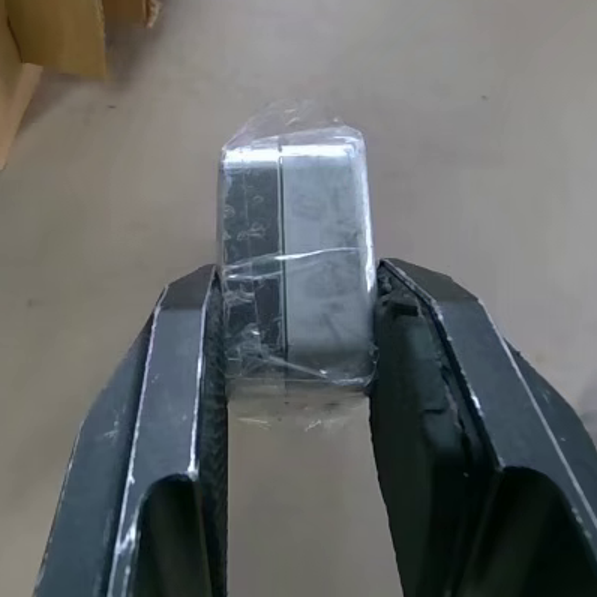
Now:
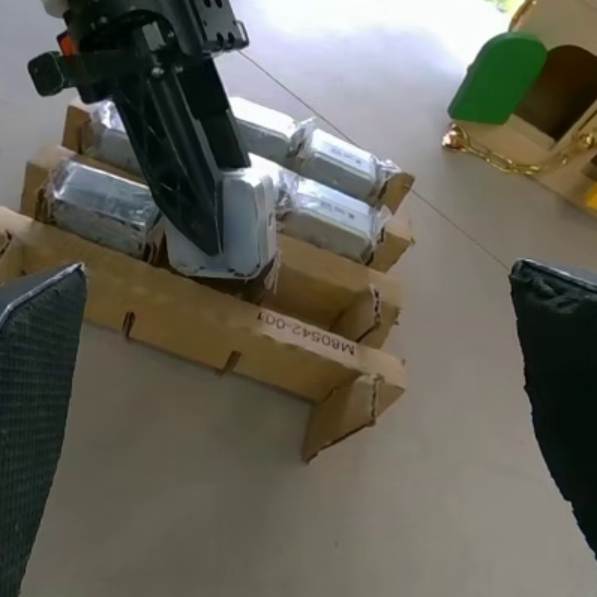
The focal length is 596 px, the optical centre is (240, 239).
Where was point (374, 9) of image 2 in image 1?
out of view
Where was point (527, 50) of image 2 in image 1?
out of view
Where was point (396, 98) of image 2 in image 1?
out of view
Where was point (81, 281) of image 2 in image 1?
on the gripper
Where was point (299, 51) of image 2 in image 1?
out of view
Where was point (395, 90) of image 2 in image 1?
out of view
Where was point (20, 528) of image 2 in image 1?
on the gripper
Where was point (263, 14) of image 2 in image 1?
out of view
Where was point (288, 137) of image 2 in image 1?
out of view
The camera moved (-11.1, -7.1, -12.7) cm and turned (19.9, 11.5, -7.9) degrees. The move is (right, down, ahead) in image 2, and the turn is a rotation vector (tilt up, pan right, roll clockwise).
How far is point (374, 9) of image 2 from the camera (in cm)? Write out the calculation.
Same point in image 1: out of view, so can't triangulate
Depth ≈ 55.1 cm
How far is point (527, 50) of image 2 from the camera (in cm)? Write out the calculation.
Same point in image 1: out of view, so can't triangulate
Depth ≈ 38.7 cm
